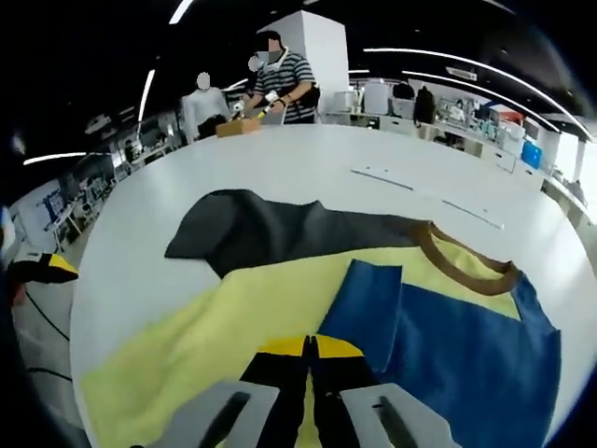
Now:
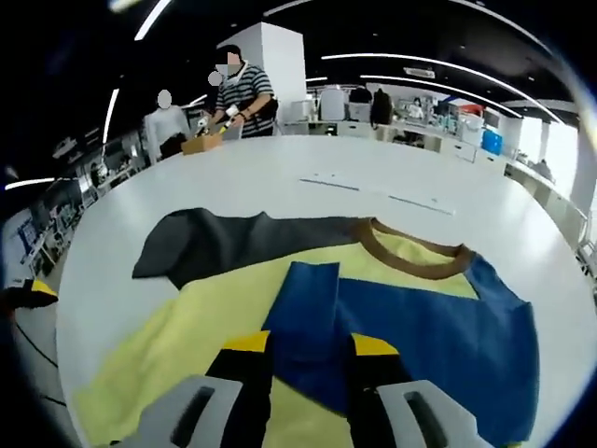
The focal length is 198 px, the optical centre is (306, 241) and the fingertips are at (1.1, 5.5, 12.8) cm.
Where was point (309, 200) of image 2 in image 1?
[360, 193]
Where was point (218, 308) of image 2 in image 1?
[268, 302]
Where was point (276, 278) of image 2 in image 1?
[334, 276]
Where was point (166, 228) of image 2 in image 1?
[206, 207]
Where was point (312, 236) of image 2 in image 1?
[369, 234]
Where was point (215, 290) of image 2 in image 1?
[265, 282]
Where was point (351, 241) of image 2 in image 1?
[411, 244]
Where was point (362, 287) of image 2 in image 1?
[422, 296]
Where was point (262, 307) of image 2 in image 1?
[318, 306]
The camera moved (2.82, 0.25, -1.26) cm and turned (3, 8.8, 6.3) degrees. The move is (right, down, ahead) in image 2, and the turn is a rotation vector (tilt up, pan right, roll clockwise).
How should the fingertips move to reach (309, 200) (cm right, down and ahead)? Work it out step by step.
Match in image 1: (360, 193)
Lens distortion: too large to triangulate
Estimated depth ≈ 29.2 cm
Right of the camera ≈ 0.4 cm
Down from the camera ≈ -6.2 cm
From the fingertips = (right, down, depth) − fingertips = (0.4, -6.2, 29.2) − (1.1, 5.5, 12.8) = (-0.7, -11.7, 16.4) cm
Would closing now pinch that exact spot? no
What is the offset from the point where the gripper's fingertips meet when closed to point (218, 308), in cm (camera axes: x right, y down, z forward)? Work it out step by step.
Match in image 1: (268, 302)
Lens distortion: too large to triangulate
Estimated depth ≈ 14.4 cm
Right of the camera ≈ -7.2 cm
Down from the camera ≈ 5.5 cm
From the fingertips = (right, down, depth) − fingertips = (-7.2, 5.5, 14.4) − (1.1, 5.5, 12.8) = (-8.3, 0.0, 1.6) cm
Would closing now pinch that exact spot? no
